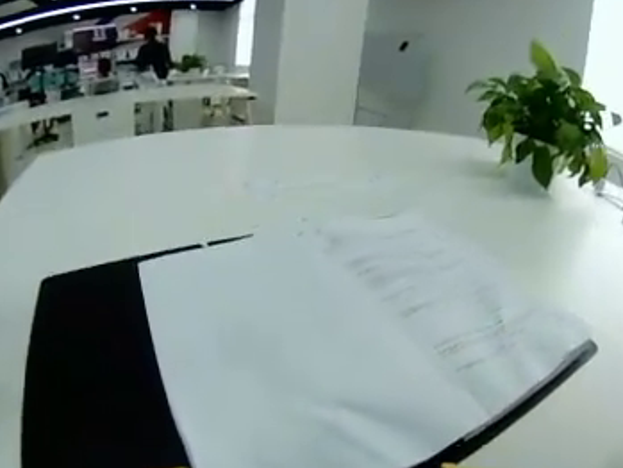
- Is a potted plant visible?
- Yes.
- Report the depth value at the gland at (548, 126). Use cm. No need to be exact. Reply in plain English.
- I can't find the gland in this picture.
